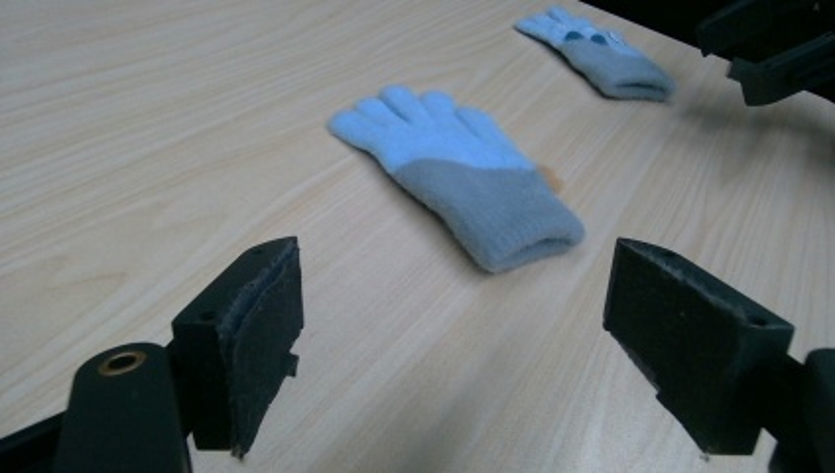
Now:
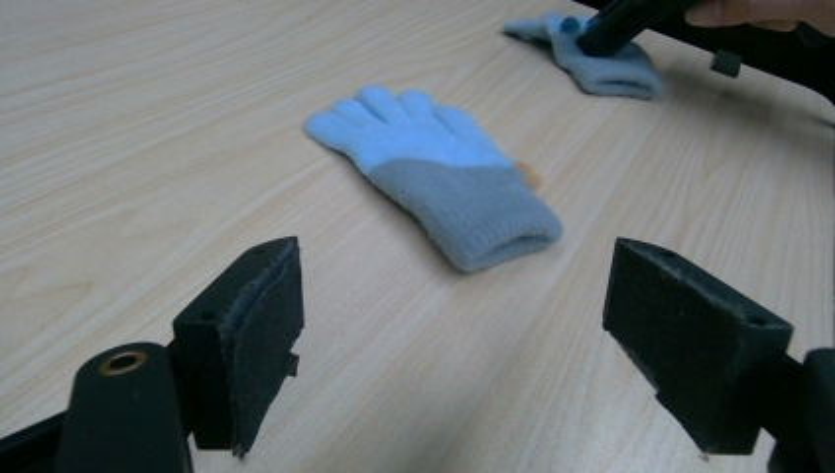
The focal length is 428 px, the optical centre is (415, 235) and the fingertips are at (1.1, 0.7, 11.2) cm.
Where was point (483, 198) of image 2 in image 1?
[507, 200]
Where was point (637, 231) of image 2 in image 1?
[655, 237]
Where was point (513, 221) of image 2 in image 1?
[537, 224]
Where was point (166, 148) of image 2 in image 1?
[194, 143]
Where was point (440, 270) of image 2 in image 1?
[465, 270]
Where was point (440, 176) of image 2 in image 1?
[464, 177]
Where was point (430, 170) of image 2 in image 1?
[454, 171]
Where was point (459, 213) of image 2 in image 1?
[485, 215]
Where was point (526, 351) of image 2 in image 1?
[550, 352]
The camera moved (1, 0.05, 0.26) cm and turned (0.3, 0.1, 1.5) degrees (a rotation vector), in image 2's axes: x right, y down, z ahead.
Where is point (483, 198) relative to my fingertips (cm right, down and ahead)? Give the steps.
Same point in image 1: (507, 200)
Lens distortion: small
Without the rotation = (507, 200) rotated by (-0.3, -0.1, -1.5) degrees = (505, 200)
Disparity in x = 505 − 483 = 22 px
Pixels from centre = 505 − 415 = 90 px
Depth = (focal length × move right − pixels from centre × move ahead) / disparity = (428 × 1 − 90 × 0.26) / 22 = (428 − 23.4) / 22 = 404.6 / 22 = 18.4 cm
Right of the camera = (x − centre x) × depth / focal length = (483 − 415) × 18.4 / 428 = 2.9 cm
Down from the camera = (y − centre y) × depth / focal length = (198 − 235) × 18.4 / 428 = -1.6 cm
Offset = (right, down, depth) − fingertips = (2.9, -1.6, 18.4) − (1.1, 0.7, 11.2) = (1.8, -2.3, 7.2) cm
Is that point where the fingertips would close? no
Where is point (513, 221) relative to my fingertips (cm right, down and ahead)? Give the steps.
Same point in image 1: (537, 224)
Lens distortion: small
Without the rotation = (537, 224) rotated by (-0.3, -0.1, -1.5) degrees = (536, 223)
Disparity in x = 536 − 513 = 23 px
Pixels from centre = 536 − 415 = 121 px
Depth = (focal length × move right − pixels from centre × move ahead) / disparity = (428 × 1 − 121 × 0.26) / 23 = (428 − 31.46) / 23 = 396.54 / 23 = 17.2 cm
Right of the camera = (x − centre x) × depth / focal length = (513 − 415) × 17.2 / 428 = 3.9 cm
Down from the camera = (y − centre y) × depth / focal length = (221 − 235) × 17.2 / 428 = -0.6 cm
Offset = (right, down, depth) − fingertips = (3.9, -0.6, 17.2) − (1.1, 0.7, 11.2) = (2.8, -1.3, 6.0) cm
Is that point where the fingertips would close? no
